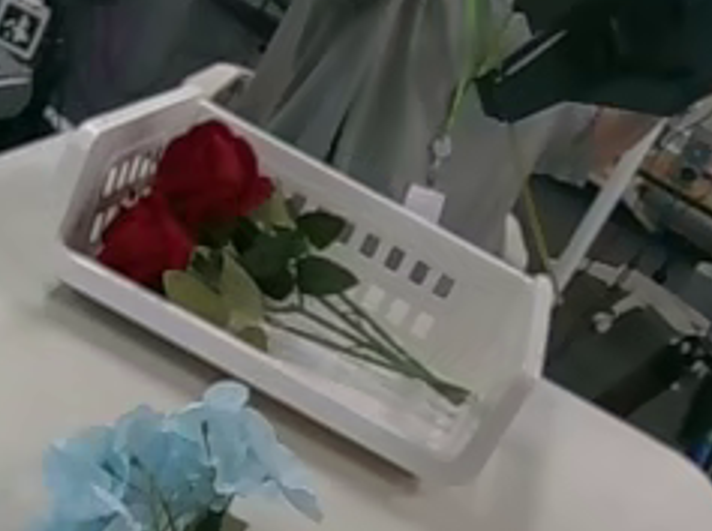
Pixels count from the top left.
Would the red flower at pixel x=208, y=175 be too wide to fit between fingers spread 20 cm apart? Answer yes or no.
no
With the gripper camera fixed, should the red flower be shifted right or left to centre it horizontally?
right
